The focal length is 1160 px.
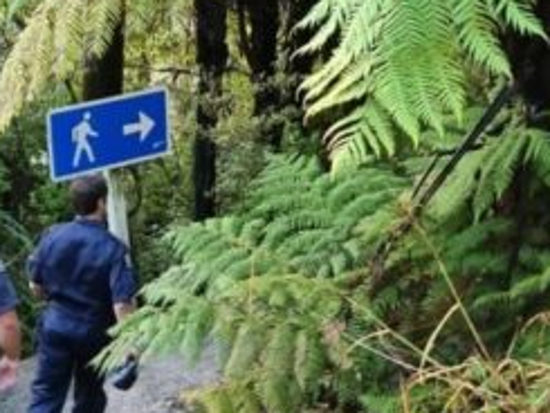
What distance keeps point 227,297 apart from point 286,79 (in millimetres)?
3016

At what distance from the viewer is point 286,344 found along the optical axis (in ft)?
12.1

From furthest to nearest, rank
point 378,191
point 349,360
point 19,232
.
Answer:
point 19,232 → point 378,191 → point 349,360

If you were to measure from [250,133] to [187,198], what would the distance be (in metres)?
2.92

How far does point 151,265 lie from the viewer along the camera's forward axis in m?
9.74

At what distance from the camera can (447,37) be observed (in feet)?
8.35

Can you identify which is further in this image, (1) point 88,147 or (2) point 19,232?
(2) point 19,232

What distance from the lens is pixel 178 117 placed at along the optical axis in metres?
8.17

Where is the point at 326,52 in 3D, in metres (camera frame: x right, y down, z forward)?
(0.29, -0.88, 6.57)

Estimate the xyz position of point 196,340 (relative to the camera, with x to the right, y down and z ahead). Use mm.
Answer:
(-255, 428, 3758)

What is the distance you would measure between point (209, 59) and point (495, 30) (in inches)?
185

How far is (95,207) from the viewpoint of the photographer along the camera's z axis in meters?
5.78

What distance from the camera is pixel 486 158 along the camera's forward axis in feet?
11.8

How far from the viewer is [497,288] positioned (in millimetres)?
3779

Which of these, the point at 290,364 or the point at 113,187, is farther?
the point at 113,187

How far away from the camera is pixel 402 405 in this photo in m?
3.22

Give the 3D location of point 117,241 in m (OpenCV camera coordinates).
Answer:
(-0.78, 0.17, 5.74)

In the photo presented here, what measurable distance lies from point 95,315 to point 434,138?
93.3 inches

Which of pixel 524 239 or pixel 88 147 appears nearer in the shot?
pixel 524 239

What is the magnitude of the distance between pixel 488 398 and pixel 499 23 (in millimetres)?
953

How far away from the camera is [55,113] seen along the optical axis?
5.62m

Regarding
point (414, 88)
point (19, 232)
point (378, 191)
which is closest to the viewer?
point (414, 88)

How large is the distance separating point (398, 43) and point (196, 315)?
154 centimetres
